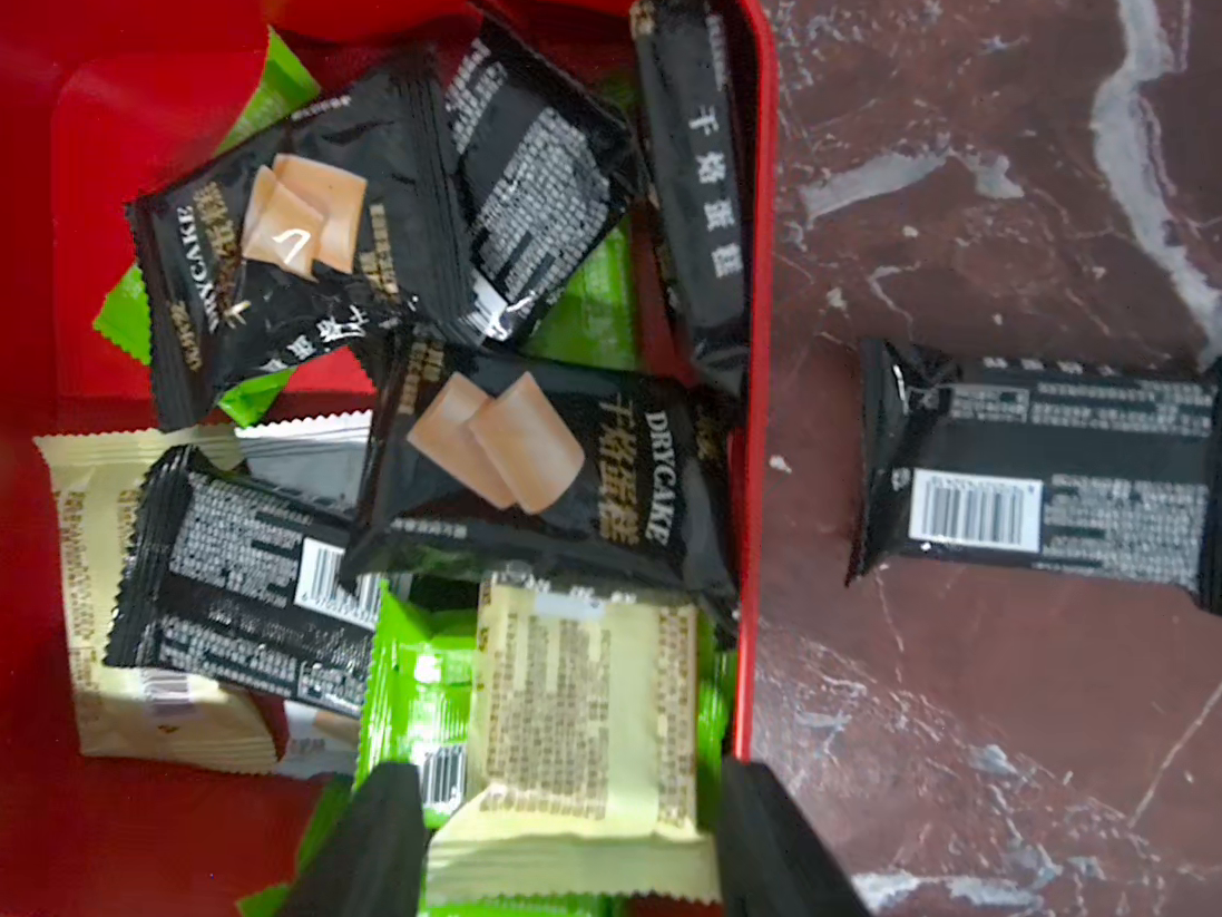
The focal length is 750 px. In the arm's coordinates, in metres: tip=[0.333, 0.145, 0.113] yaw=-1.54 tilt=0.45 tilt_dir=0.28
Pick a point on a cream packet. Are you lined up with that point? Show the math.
Cream packet: pixel (586, 722)
Spot straight below the gripper: (599, 645)
Gap right in the picture ≈ -0.002 m
Gap up in the picture ≈ -0.012 m
Picture right, in the arm's axes = (cos(yaw), sin(yaw)) = (cos(-1.54), sin(-1.54)) = (0.031, -1.000)
Picture up, in the arm's axes = (-sin(yaw), cos(yaw)) = (1.000, 0.031)
Move = gap right × picture right + gap up × picture up = -0.002 × (0.031, -1.000) + (-0.012) × (1.000, 0.031) = (-0.012, 0.002) m
Goal = tip + move = (0.333, 0.145) + (-0.012, 0.002) = (0.321, 0.147) m
Length of the move = √((-0.012)² + 0.002²) = 0.012 m
Lined up (within 0.02 m)? 0.012 < 0.02, so yes
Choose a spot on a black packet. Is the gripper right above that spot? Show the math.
Black packet: pixel (1053, 466)
Spot straight below the gripper: (599, 645)
Gap right in the picture ≈ 0.098 m
Gap up in the picture ≈ 0.030 m
Picture right, in the arm's axes = (cos(yaw), sin(yaw)) = (cos(-1.54), sin(-1.54)) = (0.031, -1.000)
Picture up, in the arm's axes = (-sin(yaw), cos(yaw)) = (1.000, 0.031)
Move = gap right × picture right + gap up × picture up = 0.098 × (0.031, -1.000) + 0.030 × (1.000, 0.031) = (0.033, -0.097) m
Goal = tip + move = (0.333, 0.145) + (0.033, -0.097) = (0.366, 0.048) m
Length of the move = √(0.033² + (-0.097)²) = 0.102 m
Lined up (within 0.02 m)? 0.102 ≥ 0.02, so no
